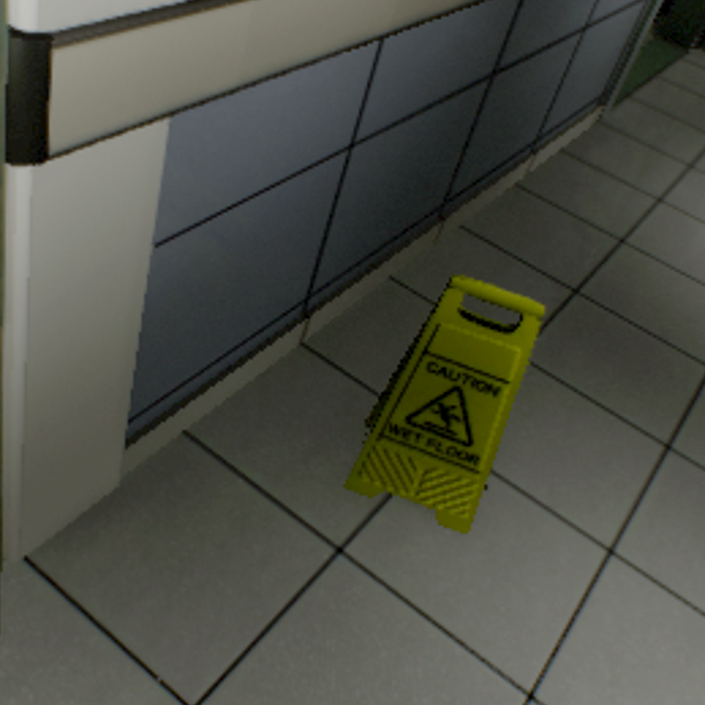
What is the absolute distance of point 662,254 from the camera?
11.4 feet

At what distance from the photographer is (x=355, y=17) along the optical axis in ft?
5.46

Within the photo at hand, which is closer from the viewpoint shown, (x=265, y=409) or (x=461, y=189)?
(x=265, y=409)

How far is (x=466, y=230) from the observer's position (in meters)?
3.22

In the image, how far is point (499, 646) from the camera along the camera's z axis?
1.96m

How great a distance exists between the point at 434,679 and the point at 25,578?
2.83 feet

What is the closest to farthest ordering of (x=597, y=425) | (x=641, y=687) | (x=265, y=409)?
(x=641, y=687) < (x=265, y=409) < (x=597, y=425)

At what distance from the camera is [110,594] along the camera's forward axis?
179 cm

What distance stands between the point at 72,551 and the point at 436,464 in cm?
84

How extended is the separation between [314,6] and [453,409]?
3.08 ft

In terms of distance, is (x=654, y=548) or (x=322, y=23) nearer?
(x=322, y=23)

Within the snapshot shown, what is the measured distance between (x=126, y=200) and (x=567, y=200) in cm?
256

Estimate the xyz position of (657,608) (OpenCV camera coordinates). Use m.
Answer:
(0.72, 0.60, 2.15)

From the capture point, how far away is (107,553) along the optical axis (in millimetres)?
1859

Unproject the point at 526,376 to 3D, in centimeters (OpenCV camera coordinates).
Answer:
(52, 7, 268)

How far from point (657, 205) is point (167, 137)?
287cm

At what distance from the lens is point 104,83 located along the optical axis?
1179 mm

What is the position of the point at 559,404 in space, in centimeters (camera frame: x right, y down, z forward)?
(60, 14, 262)

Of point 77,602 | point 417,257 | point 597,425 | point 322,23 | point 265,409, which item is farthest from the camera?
point 417,257

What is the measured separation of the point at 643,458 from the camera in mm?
2540

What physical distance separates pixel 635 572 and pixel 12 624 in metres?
1.45

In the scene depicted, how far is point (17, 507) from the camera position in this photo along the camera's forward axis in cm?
167

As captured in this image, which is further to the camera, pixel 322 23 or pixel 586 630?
pixel 586 630
